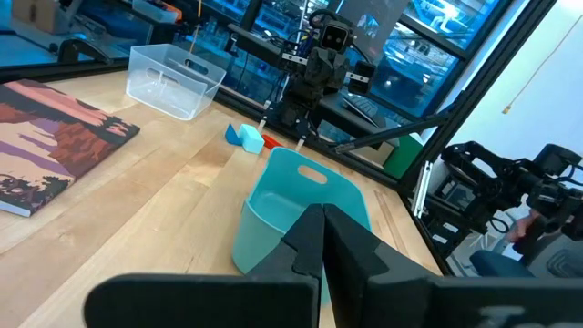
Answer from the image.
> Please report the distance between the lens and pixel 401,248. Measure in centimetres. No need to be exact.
Around 54 centimetres.
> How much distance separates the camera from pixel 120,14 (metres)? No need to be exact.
2.64 metres.
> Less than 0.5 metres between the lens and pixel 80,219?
yes
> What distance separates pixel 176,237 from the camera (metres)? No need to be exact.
I'd say 0.31 metres.
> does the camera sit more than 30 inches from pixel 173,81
no
